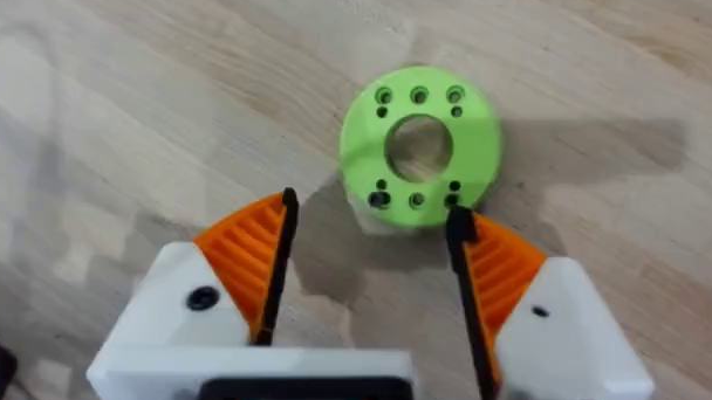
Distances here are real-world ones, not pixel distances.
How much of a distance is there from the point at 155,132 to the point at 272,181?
85 mm

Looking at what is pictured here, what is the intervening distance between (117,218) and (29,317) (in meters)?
0.10

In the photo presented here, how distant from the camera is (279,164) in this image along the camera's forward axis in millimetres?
266

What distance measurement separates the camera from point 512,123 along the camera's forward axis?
239 millimetres

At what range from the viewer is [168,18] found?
0.883ft

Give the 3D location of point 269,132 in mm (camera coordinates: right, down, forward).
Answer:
(-53, -42, 265)

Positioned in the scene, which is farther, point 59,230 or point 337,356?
point 59,230

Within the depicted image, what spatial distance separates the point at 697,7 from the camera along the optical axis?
21.6 cm

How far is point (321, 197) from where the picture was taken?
0.26m

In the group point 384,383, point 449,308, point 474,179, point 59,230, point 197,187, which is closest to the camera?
point 384,383

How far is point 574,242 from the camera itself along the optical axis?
0.789ft

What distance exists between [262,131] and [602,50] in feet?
0.65

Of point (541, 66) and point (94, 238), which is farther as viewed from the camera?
point (94, 238)

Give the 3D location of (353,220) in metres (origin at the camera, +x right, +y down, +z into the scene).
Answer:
(-0.002, 0.012, 0.262)

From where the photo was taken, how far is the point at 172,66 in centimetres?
27.2

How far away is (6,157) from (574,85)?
36.9 cm

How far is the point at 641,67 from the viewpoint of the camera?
224 mm
